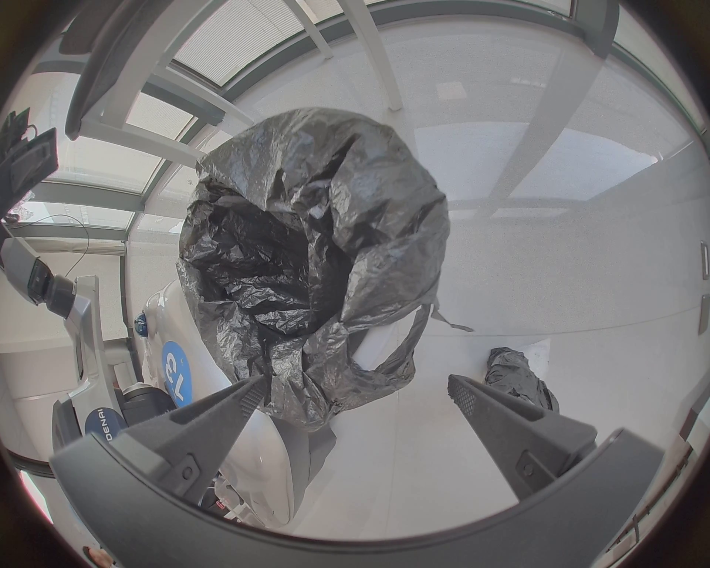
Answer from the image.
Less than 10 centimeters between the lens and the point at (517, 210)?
no
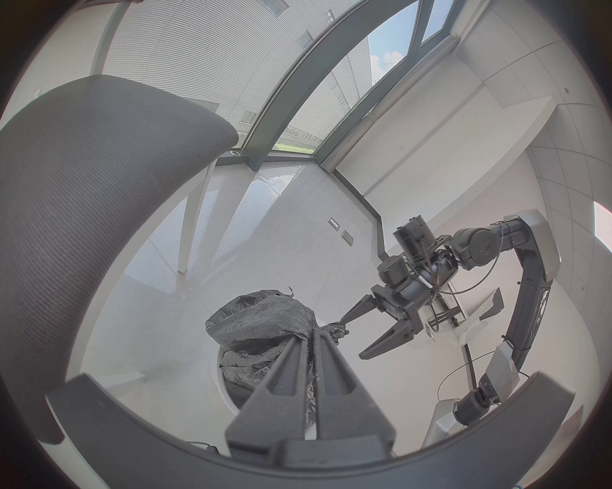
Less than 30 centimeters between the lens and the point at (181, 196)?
yes
